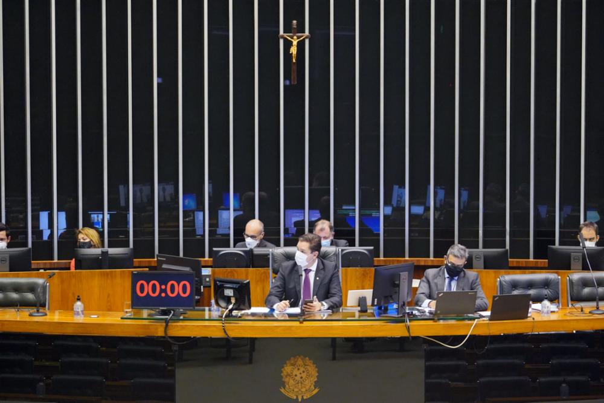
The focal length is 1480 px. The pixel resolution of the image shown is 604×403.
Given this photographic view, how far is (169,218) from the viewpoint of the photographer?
63.1ft

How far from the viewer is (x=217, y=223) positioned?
1931cm

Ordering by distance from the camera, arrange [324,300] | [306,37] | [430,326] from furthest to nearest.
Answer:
[306,37] > [324,300] > [430,326]

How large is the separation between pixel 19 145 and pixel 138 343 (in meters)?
9.56

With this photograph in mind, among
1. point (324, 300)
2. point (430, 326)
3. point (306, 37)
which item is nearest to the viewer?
point (430, 326)

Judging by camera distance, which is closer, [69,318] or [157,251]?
[69,318]

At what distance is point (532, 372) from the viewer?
9828 millimetres

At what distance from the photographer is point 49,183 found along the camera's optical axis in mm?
18937

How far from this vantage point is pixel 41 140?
62.0 ft

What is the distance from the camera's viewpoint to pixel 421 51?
63.0 feet

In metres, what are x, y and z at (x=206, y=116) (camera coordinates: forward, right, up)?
(19.03, -1.23, 1.09)

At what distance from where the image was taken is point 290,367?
30.6 feet

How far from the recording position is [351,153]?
1937cm

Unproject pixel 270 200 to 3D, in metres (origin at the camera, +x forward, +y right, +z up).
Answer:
(19.36, -0.42, 0.01)

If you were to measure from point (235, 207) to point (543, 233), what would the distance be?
13.1 ft

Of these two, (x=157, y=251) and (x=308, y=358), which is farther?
(x=157, y=251)

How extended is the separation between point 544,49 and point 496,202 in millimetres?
2060

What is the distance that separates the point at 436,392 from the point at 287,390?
0.98 m

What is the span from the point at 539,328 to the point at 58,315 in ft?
10.8

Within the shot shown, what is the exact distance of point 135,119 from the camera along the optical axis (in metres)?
19.1

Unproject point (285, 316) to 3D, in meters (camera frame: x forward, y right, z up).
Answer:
(9.64, -0.11, -0.75)

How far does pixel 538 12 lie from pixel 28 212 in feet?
22.8

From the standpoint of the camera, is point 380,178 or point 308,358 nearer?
point 308,358
